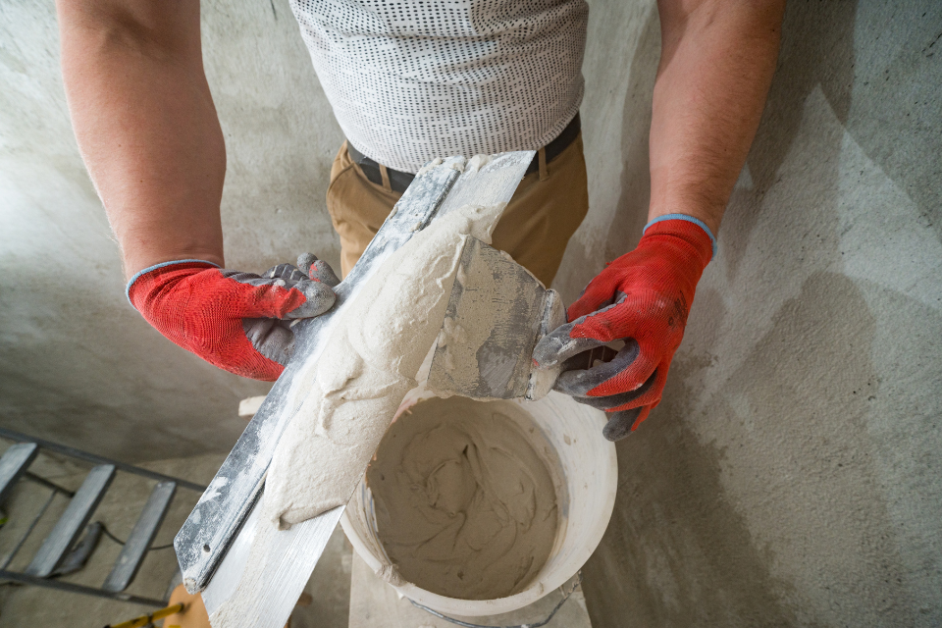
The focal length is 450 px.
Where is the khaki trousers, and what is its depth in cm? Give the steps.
Position in the image: (513, 232)
Edge pixels: (327, 208), (588, 210)
Apparent size = sqrt((588 - 327)^2 + (210 - 208)^2) = 261 px
True size: about 35.5 cm
Depth = focal length * true size / apparent size = 450 * 35.5 / 261 = 61.2 cm
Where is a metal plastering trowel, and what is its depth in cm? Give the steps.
Position in the image: (495, 330)
Edge pixels: (487, 398), (500, 251)
Apparent size = sqrt((500 - 487)^2 + (398 - 251)^2) = 148 px
True size: about 13.6 cm
Depth = focal length * true size / apparent size = 450 * 13.6 / 148 = 41.4 cm
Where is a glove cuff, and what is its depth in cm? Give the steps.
Position in the image: (159, 267)
Edge pixels: (125, 287), (218, 264)
Apparent size = sqrt((218 - 125)^2 + (287 - 264)^2) = 96 px
True size: about 9.0 cm
Depth = focal length * true size / apparent size = 450 * 9.0 / 96 = 42.2 cm
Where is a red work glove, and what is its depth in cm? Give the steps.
Position in the image: (633, 320)
Edge pixels: (586, 402), (688, 216)
Apparent size = sqrt((688 - 586)^2 + (402 - 216)^2) = 212 px
True size: about 19.8 cm
Depth = focal length * true size / apparent size = 450 * 19.8 / 212 = 42.0 cm
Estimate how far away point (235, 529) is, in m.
0.338
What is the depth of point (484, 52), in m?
0.444
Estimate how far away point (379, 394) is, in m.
0.373
